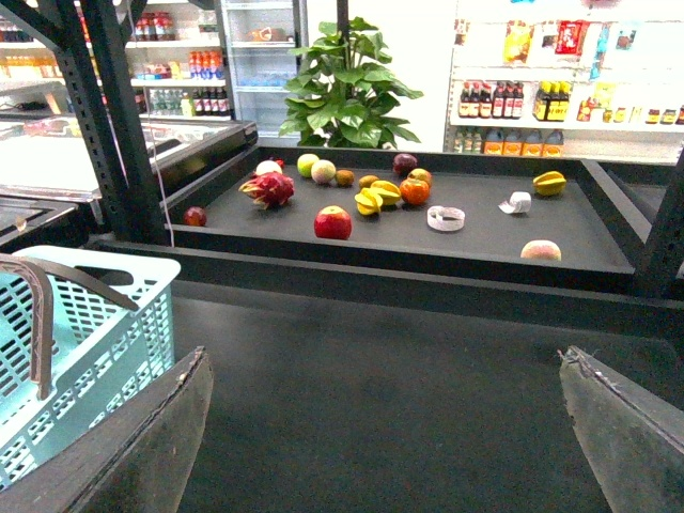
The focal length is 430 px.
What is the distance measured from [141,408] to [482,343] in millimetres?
719

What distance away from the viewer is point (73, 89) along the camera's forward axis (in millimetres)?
828

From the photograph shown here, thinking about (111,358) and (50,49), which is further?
(50,49)

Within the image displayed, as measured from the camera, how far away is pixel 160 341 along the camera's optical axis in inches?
23.27

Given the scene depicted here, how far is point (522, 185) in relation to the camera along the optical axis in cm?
138.5

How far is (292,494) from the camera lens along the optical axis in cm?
51.8

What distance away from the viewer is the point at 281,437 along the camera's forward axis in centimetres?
58.7

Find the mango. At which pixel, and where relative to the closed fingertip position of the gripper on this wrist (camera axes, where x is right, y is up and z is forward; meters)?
[549, 184], offset (0.630, 0.261, 1.198)

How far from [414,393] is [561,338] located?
29.6cm

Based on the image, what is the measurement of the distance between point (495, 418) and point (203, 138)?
4.075 ft

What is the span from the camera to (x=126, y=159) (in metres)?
0.920

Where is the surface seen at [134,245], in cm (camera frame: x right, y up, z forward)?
(-44.9, 3.6, 91.5)

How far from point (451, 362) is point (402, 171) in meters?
0.932

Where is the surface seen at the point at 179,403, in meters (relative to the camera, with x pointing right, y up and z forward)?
(-0.031, -0.027, 0.081)

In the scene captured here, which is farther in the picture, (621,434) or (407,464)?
(407,464)

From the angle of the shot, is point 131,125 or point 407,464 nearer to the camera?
point 407,464

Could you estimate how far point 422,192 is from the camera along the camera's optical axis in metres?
1.270

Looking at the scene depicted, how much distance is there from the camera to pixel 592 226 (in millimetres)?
1128
